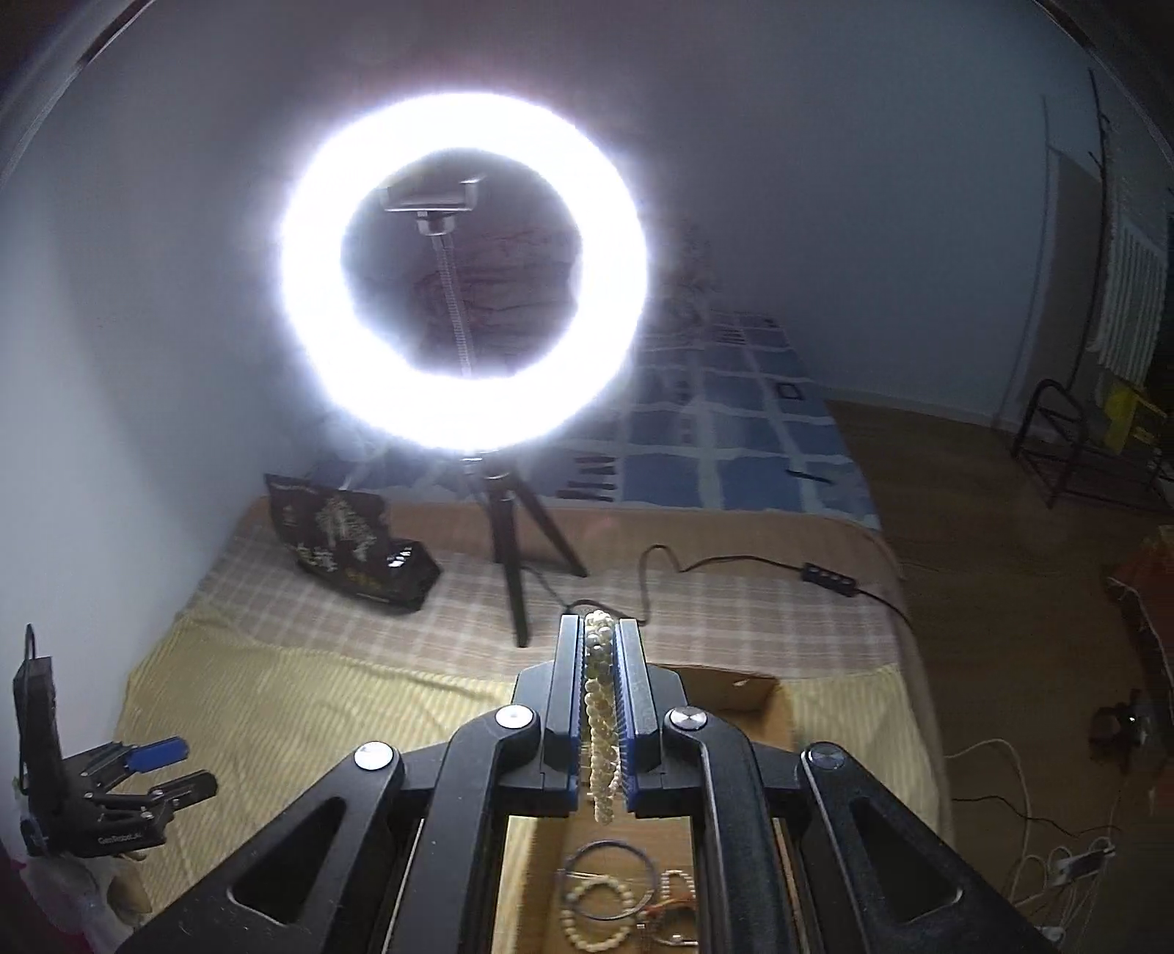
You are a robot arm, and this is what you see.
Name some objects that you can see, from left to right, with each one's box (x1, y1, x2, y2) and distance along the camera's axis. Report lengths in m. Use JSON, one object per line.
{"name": "white ring light", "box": [281, 93, 647, 453], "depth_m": 0.316}
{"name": "black tripod", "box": [472, 459, 588, 647], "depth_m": 0.400}

